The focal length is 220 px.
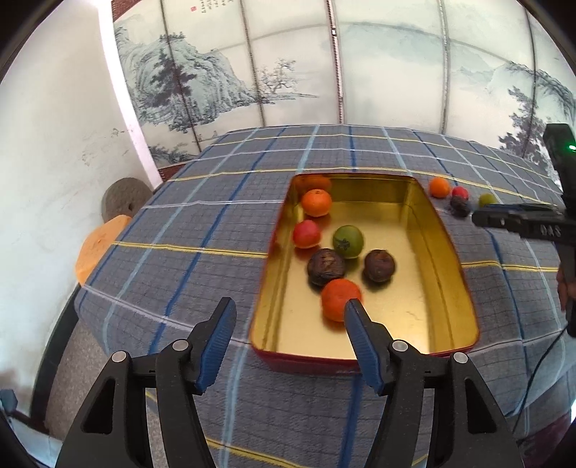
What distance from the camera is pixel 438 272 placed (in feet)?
0.649

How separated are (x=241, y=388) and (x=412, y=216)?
0.290m

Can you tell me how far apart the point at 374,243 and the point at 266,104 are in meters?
1.112

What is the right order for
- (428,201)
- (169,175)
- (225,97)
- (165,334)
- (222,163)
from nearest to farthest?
(165,334) < (428,201) < (222,163) < (225,97) < (169,175)

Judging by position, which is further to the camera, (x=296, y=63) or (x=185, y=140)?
(x=185, y=140)

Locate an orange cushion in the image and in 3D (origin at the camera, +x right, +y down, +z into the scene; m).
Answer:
(99, 244), at (-0.738, 0.003, 0.632)

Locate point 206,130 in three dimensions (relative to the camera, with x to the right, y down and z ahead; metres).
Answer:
(-0.527, -0.729, 1.222)

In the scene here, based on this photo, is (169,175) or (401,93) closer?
(401,93)

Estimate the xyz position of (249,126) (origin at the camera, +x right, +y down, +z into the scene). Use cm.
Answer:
(-23.3, -69.4, 116.5)

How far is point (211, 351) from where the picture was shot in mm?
75

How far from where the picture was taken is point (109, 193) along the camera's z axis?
111.4cm

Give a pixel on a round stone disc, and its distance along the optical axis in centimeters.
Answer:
(125, 198), 124.2 centimeters

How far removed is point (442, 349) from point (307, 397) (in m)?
0.127

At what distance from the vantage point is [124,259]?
296 mm

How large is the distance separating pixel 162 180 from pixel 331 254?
1845mm

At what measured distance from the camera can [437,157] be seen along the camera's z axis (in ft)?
1.338

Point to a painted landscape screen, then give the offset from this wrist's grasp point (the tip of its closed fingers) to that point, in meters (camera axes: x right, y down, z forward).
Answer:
(324, 72), offset (0.157, -0.790, 0.622)

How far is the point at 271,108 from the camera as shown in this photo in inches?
40.97

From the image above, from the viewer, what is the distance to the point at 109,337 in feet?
0.639

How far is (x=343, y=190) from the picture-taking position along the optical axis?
29.9cm
